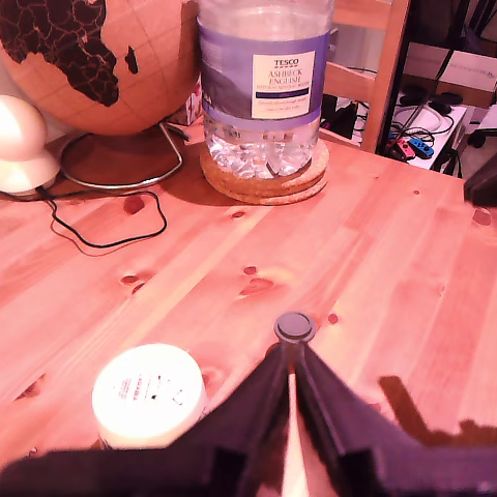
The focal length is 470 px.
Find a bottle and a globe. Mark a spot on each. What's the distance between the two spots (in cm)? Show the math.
Bottle: at (264, 47), depth ≈ 50.1 cm
Globe: at (108, 66), depth ≈ 51.4 cm
Difference across the image ≈ 17.2 cm
Depth difference = 51.4 − 50.1 = 1.3 cm
Total distance = √(difference across the image² + depth difference²) = √(17.2² + 1.3²) = 17.2 cm
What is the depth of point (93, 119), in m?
0.573
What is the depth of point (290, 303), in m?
0.499
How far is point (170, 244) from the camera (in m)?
0.564
